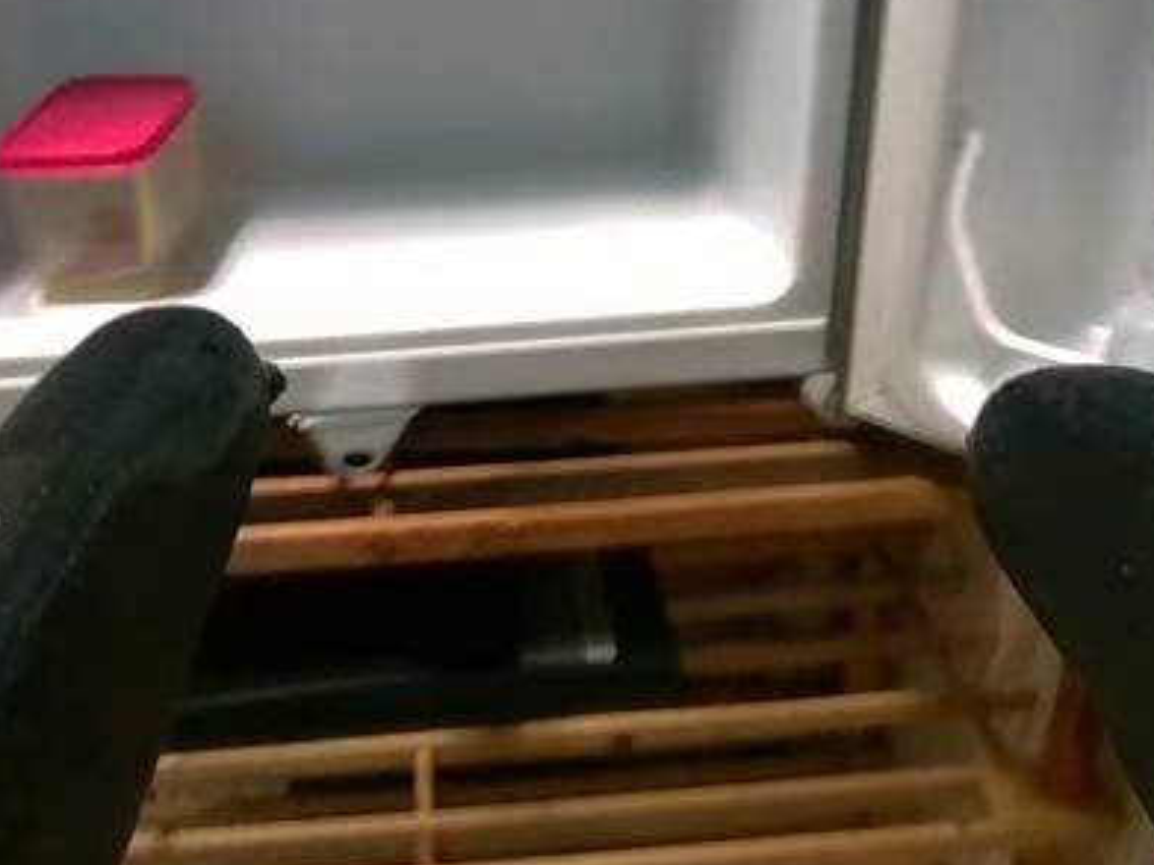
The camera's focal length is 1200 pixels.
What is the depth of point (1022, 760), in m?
0.544
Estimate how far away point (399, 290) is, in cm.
49.3
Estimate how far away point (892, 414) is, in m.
0.409
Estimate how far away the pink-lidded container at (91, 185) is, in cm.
48.9
